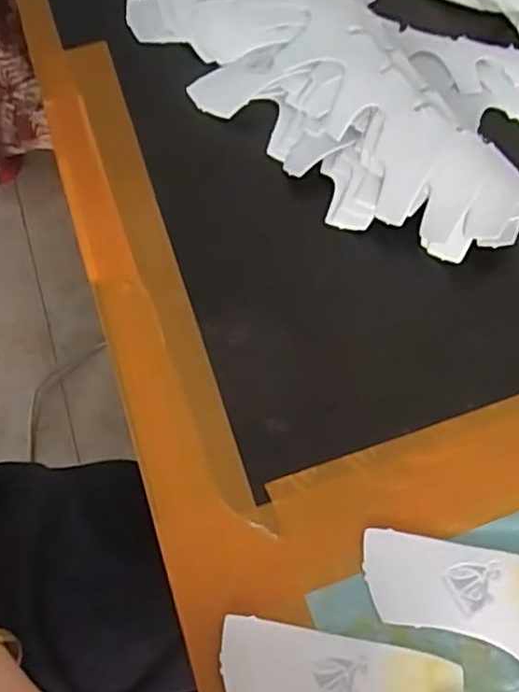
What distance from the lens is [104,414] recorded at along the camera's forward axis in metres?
1.059

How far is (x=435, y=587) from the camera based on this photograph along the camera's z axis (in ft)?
0.900

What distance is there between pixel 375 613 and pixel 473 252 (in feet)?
0.634

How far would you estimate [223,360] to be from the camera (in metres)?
0.324

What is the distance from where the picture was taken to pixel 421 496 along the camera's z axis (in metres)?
0.296

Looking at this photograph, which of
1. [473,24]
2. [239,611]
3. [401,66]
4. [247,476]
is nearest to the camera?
[239,611]

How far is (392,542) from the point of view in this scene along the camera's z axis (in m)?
0.283

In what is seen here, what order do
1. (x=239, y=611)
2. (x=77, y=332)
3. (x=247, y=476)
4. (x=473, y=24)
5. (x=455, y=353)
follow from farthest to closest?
(x=77, y=332) → (x=473, y=24) → (x=455, y=353) → (x=247, y=476) → (x=239, y=611)

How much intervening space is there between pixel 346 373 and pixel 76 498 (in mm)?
225

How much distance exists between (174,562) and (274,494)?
5.3 cm

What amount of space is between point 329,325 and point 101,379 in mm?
789

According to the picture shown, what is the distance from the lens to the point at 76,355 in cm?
107.8

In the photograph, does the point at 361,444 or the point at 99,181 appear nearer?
the point at 361,444

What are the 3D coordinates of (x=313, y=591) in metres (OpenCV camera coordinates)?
(0.023, 0.105, 0.276)

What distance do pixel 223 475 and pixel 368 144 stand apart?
0.202 meters

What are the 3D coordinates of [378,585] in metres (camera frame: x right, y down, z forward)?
(0.051, 0.103, 0.276)

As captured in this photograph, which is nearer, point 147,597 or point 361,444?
point 361,444

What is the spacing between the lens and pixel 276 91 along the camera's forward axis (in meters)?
0.398

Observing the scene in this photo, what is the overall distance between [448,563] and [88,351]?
0.885 m

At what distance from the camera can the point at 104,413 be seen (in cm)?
105.8

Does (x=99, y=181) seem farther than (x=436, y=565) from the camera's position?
Yes

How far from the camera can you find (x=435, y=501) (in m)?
0.295

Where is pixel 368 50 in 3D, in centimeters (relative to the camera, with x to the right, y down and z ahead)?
(6.3, -16.8, 37.6)
